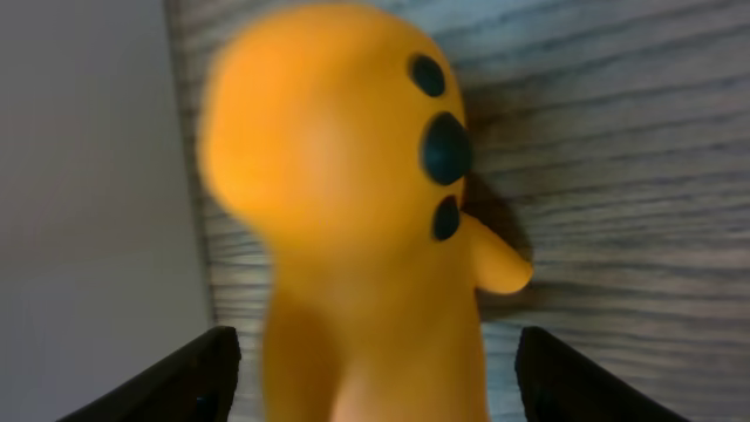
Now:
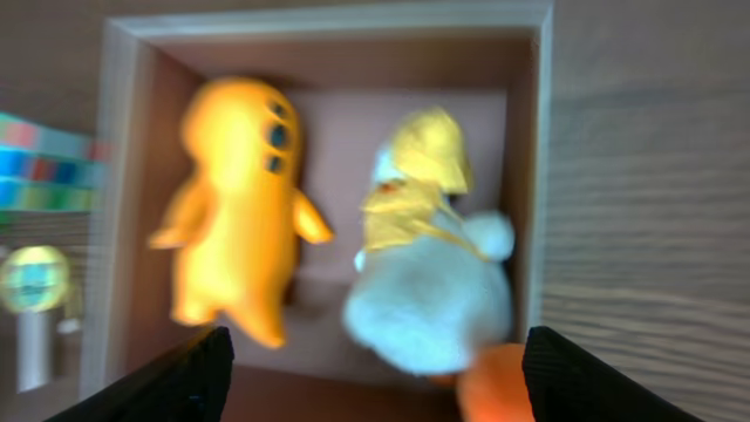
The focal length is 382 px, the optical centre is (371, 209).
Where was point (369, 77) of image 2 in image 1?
out of view
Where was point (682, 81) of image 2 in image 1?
out of view
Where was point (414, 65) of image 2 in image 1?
out of view
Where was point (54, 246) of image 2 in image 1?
out of view
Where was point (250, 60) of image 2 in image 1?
out of view
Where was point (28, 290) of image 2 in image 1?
out of view
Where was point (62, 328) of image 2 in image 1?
out of view
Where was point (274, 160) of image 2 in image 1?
moved
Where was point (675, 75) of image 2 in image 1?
out of view
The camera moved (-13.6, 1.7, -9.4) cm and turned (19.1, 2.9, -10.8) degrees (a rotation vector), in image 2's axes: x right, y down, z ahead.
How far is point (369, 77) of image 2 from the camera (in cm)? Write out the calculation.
Same point in image 1: out of view, so can't triangulate
Depth by eye ≈ 22.3 cm
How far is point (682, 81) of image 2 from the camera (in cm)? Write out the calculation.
Same point in image 1: out of view, so can't triangulate
Depth by eye ≈ 21.7 cm
